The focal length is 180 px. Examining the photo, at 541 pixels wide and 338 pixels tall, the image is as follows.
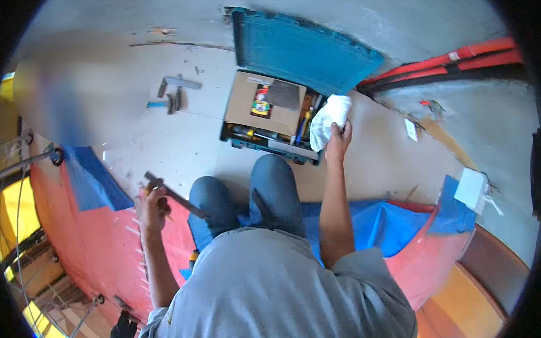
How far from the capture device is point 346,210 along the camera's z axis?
1.438 ft

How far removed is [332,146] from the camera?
0.512 metres

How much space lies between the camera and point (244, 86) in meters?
0.633

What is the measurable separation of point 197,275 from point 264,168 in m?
0.461

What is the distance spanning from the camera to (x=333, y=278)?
22.5cm

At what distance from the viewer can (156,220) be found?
1.241ft

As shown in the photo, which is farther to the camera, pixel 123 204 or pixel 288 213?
pixel 123 204

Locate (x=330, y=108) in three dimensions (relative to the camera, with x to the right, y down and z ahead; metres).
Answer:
(0.196, -0.198, 0.552)

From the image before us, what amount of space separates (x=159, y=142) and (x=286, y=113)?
59.1 centimetres

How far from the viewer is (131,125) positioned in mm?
713

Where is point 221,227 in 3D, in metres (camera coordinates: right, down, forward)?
(-0.155, 0.185, 0.542)

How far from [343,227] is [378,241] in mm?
684

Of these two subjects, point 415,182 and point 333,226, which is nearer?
point 333,226

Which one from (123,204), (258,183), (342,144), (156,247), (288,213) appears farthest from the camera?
(123,204)

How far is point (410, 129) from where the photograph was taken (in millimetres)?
701

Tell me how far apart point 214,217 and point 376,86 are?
0.822 m

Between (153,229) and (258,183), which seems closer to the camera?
(153,229)

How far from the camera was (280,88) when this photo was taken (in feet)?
2.088

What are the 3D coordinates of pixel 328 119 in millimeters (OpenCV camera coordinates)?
(189, -161, 558)

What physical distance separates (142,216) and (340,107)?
650mm

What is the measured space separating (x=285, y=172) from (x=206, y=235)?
353 millimetres

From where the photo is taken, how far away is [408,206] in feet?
2.728

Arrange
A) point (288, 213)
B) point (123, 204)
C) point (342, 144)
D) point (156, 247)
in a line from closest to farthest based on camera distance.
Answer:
1. point (156, 247)
2. point (342, 144)
3. point (288, 213)
4. point (123, 204)
